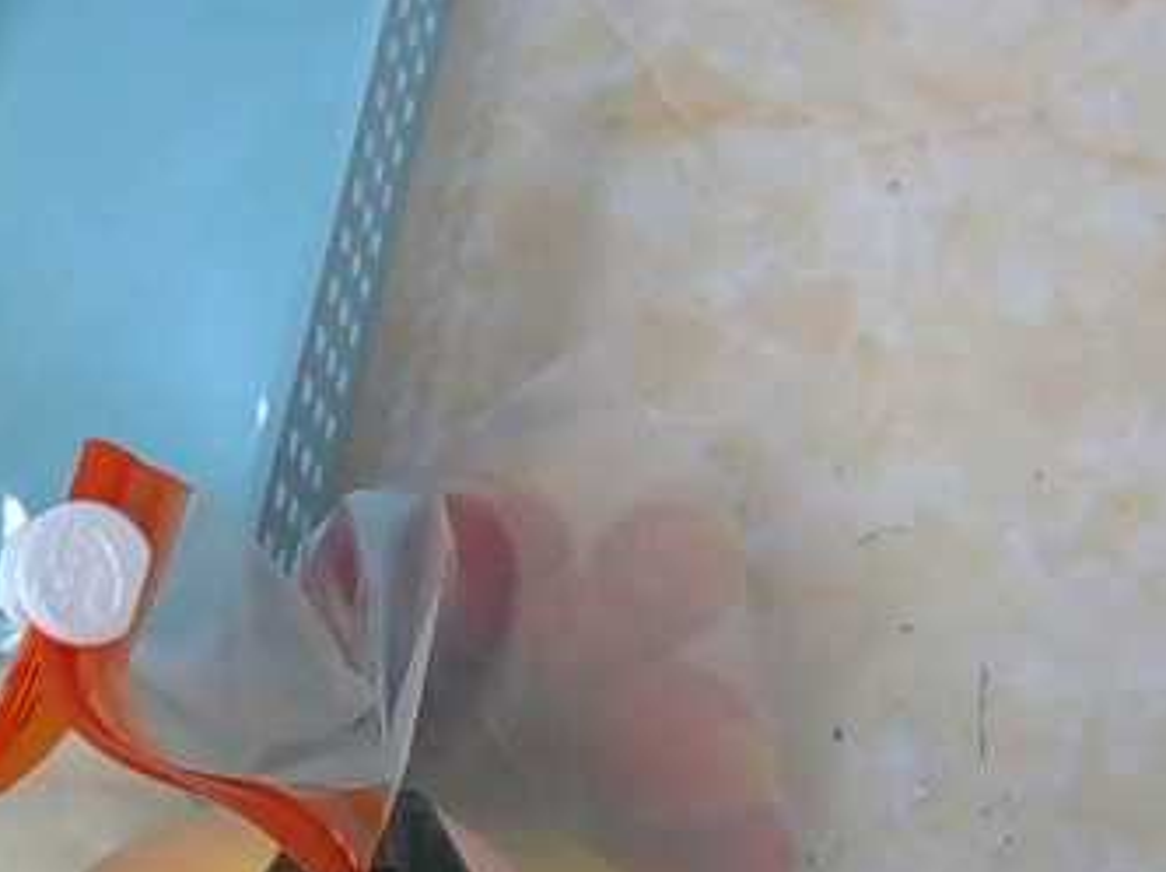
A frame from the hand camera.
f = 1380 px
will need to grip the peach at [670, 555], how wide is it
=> Around 3.9 cm, I'd say.
